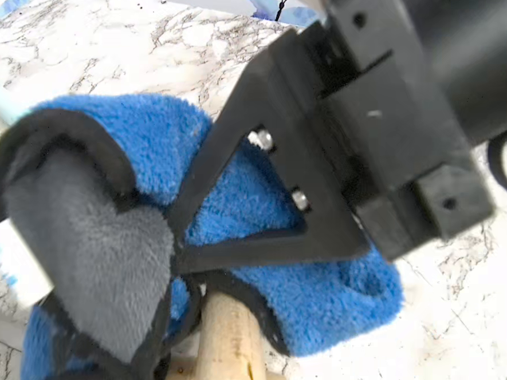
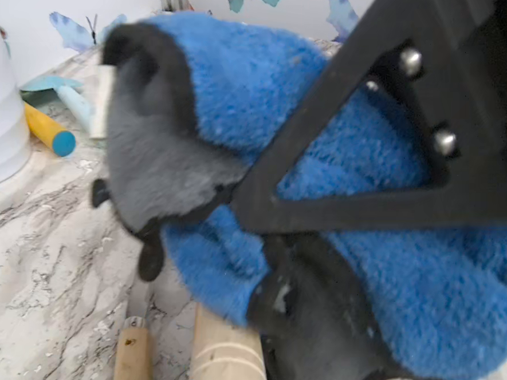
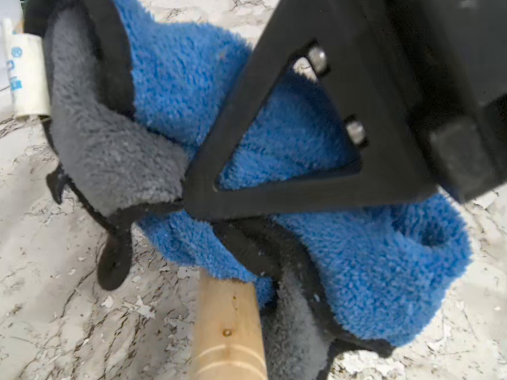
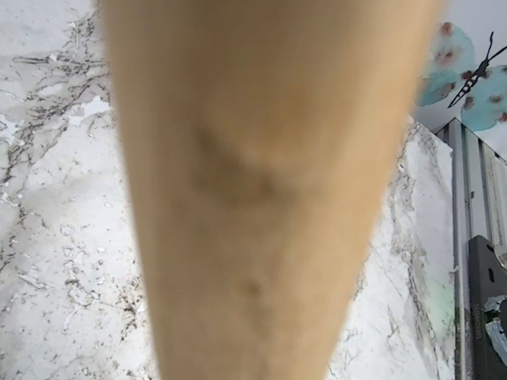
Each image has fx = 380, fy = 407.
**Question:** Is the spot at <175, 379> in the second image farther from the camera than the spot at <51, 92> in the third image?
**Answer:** yes

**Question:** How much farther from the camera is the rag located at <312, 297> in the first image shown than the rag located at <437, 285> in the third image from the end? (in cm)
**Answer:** 2.5 cm

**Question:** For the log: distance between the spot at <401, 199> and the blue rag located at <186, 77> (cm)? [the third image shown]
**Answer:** 6.7 cm

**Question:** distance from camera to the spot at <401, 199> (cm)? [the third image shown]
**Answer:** 10.2 cm

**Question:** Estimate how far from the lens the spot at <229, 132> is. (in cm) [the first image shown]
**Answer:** 11.5 cm

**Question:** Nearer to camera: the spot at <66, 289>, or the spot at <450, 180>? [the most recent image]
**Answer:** the spot at <66, 289>

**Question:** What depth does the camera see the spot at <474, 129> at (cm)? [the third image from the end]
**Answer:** 8.7 cm

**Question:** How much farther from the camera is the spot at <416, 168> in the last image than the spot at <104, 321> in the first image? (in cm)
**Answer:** 32.5 cm

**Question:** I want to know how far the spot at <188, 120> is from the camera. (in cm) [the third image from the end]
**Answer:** 11.1 cm

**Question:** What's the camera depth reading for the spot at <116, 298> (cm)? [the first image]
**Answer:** 11.1 cm

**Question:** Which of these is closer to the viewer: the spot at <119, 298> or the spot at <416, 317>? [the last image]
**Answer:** the spot at <119, 298>

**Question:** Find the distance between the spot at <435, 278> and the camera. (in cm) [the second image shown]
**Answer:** 10.5 cm

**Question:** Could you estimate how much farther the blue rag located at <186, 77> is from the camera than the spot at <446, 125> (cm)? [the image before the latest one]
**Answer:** 3.0 cm

